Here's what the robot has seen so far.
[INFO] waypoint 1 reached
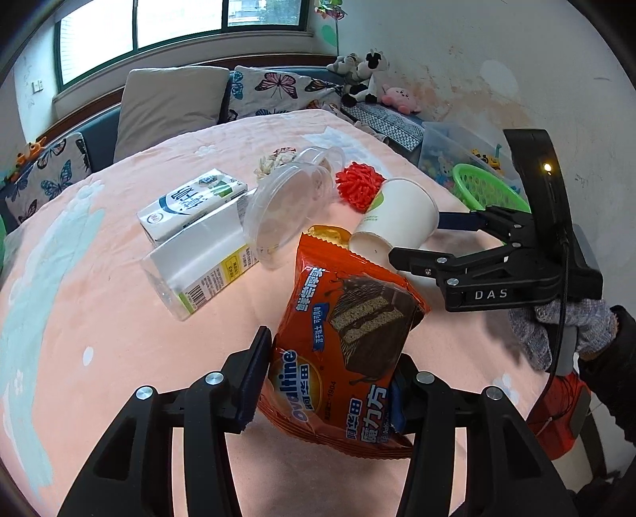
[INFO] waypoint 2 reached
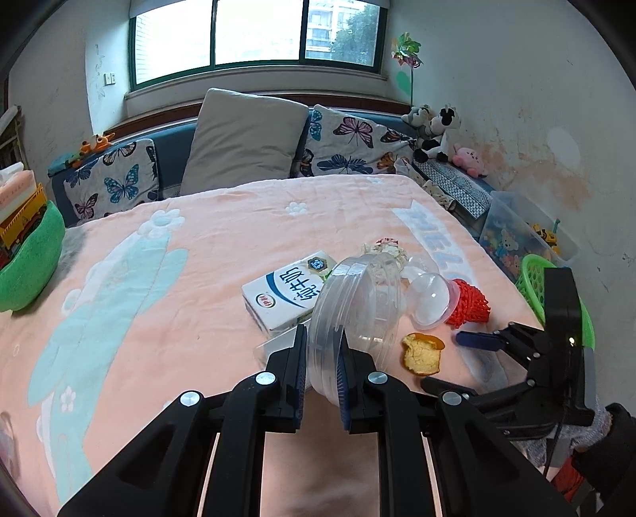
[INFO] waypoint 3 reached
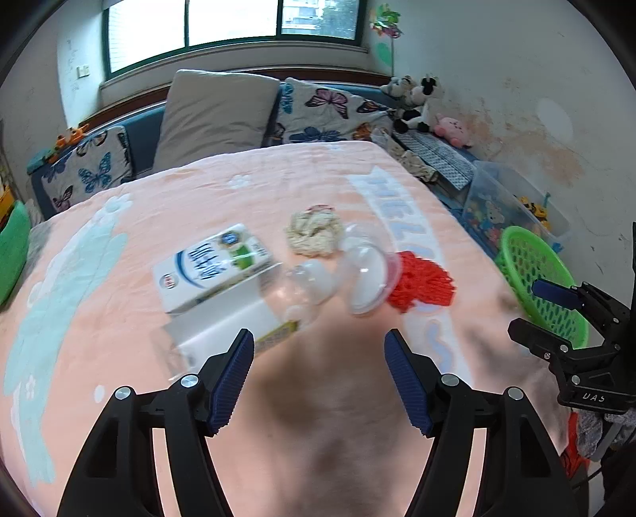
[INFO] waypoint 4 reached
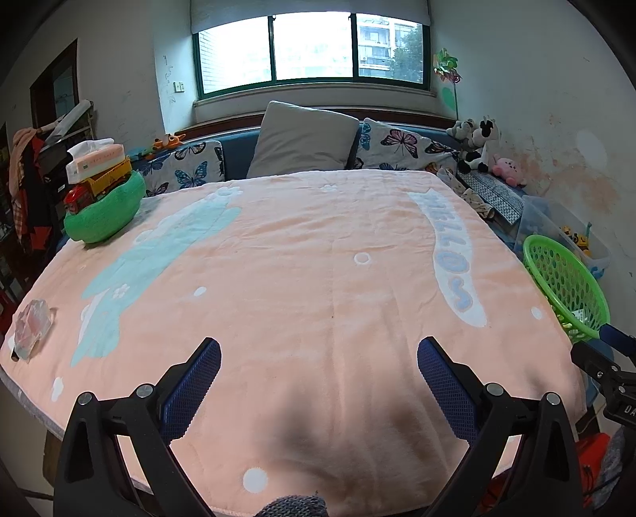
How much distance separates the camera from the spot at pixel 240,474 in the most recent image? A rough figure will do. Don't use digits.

Fourteen centimetres

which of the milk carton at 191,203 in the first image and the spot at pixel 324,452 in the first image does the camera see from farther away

The milk carton at 191,203 in the first image

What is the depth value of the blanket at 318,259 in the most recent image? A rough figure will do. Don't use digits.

Thirty-five centimetres

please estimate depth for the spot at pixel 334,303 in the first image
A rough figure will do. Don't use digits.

Ten centimetres

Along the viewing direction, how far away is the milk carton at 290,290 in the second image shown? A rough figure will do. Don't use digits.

Twenty-four centimetres

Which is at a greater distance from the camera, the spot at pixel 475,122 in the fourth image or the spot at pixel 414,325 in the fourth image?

The spot at pixel 475,122 in the fourth image

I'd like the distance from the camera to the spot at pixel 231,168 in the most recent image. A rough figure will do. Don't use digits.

One hundred twenty-five centimetres

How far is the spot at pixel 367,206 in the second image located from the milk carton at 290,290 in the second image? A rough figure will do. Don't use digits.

Twenty-eight centimetres

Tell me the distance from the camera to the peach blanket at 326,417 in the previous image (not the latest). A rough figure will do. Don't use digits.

Seventeen centimetres

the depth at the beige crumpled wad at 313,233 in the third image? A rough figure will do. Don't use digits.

Twenty-five centimetres

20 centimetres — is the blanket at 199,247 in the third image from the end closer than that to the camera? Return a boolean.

False

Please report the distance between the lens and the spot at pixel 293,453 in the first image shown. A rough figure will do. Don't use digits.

Thirteen centimetres

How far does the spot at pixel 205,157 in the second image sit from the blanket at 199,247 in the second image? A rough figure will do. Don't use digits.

Seventy-nine centimetres

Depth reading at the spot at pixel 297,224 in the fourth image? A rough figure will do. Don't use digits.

Forty-two centimetres

